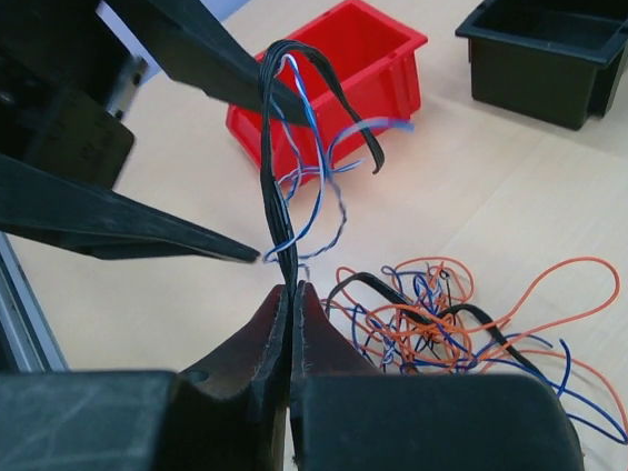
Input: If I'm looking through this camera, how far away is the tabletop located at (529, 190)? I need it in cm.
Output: 34.8 centimetres.
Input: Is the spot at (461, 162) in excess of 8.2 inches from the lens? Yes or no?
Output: Yes.
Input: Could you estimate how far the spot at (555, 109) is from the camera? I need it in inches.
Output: 14.2 inches.
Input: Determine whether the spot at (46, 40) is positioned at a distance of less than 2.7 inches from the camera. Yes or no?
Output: No.
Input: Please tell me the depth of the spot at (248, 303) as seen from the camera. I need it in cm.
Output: 36.9 centimetres.
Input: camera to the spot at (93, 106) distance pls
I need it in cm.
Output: 17.7 centimetres.
